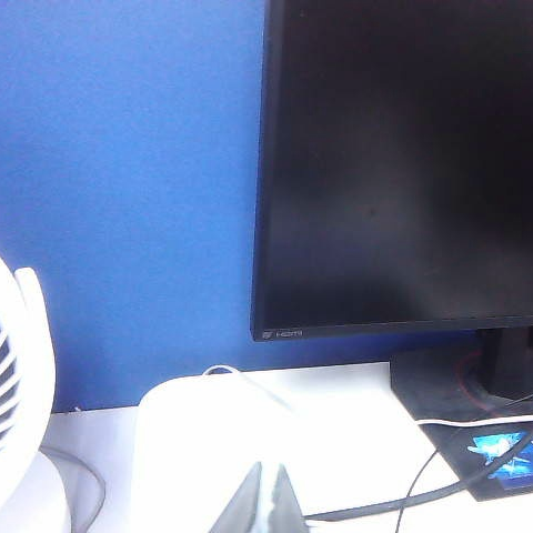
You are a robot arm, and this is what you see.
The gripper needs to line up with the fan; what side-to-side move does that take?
left 17.0 cm
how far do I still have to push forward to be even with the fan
approximately 16.0 cm
